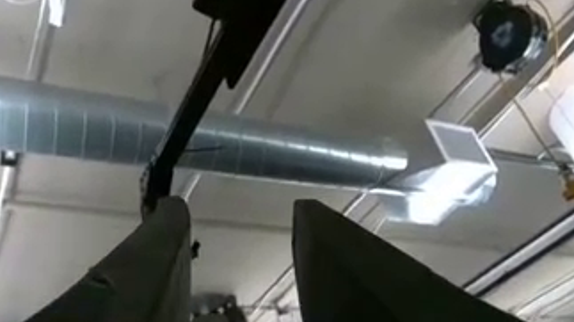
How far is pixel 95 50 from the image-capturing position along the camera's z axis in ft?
7.14

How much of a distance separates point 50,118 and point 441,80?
6.050 ft

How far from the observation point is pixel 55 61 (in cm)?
216.9

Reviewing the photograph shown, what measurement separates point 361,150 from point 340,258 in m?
2.82

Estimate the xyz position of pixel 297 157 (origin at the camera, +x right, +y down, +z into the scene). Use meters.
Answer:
(0.038, -0.019, 2.708)

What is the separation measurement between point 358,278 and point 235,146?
2.48m

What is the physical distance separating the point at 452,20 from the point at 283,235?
192.6 cm

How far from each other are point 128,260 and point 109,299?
0.01 metres

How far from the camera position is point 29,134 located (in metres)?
1.96

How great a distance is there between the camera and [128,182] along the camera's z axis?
318.9cm

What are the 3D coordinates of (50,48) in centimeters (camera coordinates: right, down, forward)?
(-92.1, -43.5, 211.7)

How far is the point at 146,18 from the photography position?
6.931 feet

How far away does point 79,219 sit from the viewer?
3.33 m

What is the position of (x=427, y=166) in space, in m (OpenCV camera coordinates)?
(0.685, 0.022, 3.033)

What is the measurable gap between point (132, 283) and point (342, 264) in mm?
30

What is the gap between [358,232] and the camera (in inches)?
3.66

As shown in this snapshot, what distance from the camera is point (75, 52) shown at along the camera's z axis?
2.16 metres

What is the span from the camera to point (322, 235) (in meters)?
0.09
